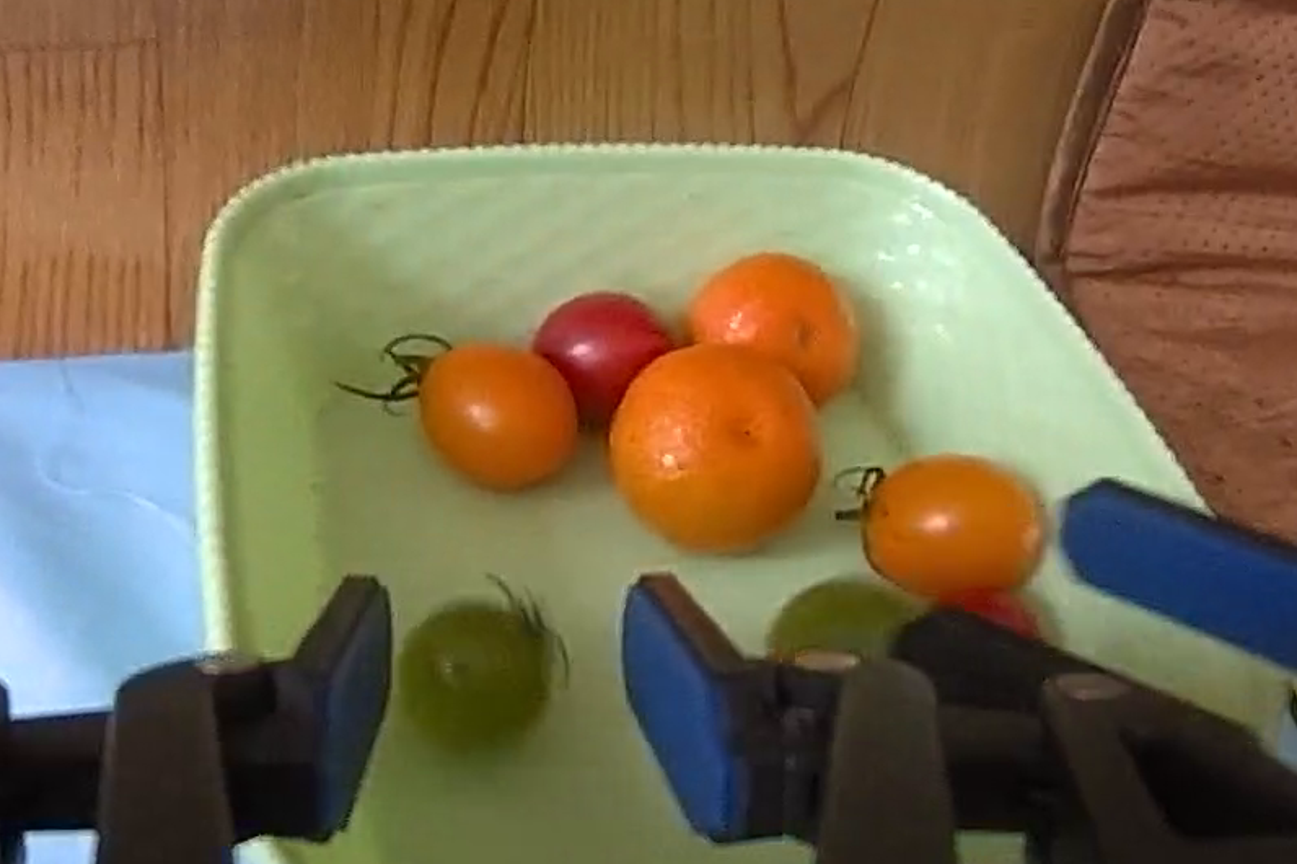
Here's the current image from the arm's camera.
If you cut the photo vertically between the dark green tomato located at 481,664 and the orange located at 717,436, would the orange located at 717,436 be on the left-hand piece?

no

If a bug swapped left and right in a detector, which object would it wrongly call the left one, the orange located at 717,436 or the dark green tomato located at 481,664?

the orange

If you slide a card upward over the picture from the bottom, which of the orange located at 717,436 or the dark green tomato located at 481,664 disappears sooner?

the dark green tomato

